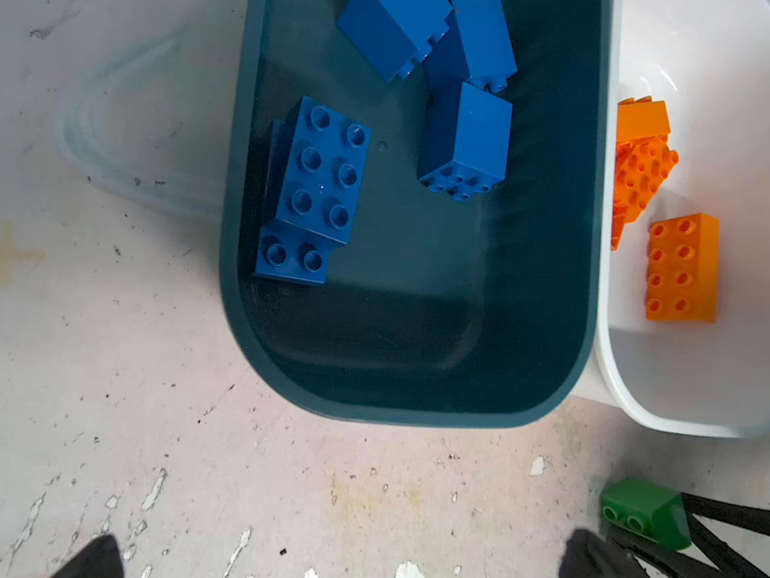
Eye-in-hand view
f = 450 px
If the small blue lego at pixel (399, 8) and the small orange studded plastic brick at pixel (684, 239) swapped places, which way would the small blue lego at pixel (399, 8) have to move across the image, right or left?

right

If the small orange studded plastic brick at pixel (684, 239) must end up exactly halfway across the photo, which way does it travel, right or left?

left

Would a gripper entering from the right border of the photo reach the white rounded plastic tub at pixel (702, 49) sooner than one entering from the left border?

yes

